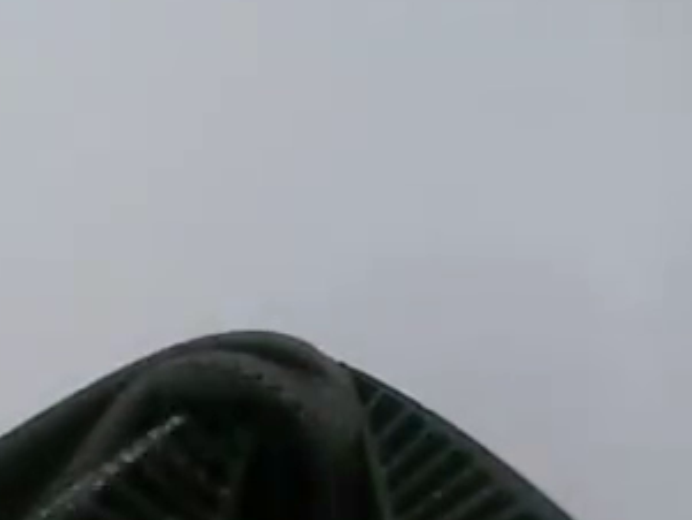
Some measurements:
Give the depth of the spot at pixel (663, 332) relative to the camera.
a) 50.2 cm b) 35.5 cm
a)
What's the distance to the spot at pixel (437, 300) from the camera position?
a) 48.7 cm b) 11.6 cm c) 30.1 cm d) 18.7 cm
a)
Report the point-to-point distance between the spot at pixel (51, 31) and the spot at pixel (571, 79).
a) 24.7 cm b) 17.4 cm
a)
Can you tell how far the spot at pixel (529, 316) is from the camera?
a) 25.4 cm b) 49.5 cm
b)
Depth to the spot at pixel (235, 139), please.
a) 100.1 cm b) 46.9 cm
b)
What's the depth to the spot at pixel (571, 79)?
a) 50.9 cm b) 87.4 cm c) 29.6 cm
a)
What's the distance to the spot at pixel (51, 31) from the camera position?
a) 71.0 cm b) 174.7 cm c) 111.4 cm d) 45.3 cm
d)
